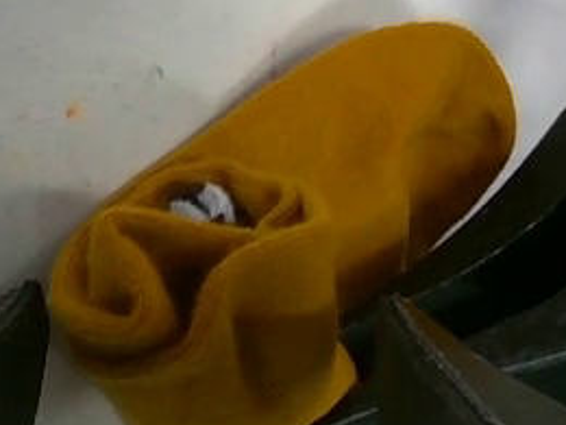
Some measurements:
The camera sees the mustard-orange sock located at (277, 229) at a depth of 15 cm.
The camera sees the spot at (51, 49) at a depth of 14 cm.
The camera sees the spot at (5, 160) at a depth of 14 cm.
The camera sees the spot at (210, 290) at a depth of 14 cm.
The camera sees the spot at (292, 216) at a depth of 16 cm.
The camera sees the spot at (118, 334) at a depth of 14 cm.
